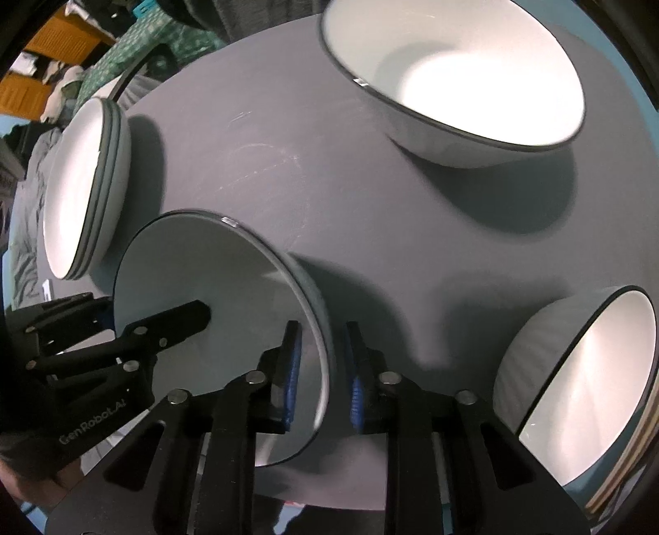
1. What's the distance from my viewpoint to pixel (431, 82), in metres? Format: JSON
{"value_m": 0.13}
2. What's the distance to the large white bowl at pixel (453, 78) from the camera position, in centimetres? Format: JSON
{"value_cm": 12}
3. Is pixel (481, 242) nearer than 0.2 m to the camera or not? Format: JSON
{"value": true}
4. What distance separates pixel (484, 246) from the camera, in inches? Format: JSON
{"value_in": 5}
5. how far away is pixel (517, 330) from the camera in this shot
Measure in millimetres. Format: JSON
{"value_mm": 125}
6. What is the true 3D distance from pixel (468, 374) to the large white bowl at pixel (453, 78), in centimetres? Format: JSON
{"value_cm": 20}
